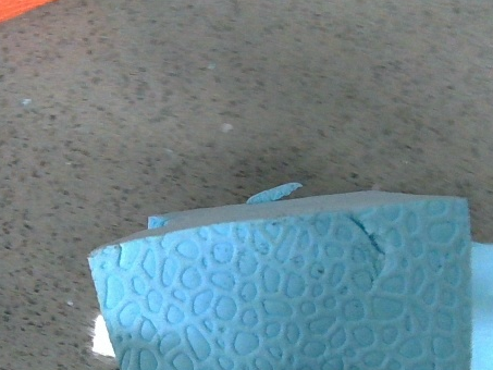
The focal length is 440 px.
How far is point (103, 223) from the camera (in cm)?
19.6
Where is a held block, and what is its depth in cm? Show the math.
Pixel: (296, 353)
Edges: (113, 348), (470, 348)
Span in pixels = 470 - 113 = 357 px
Physical span ≈ 5.8 cm
Distance = focal length * physical span / span in pixels = 440 * 5.8 / 357 = 7.1 cm
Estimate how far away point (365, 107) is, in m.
0.203
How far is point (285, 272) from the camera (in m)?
0.068
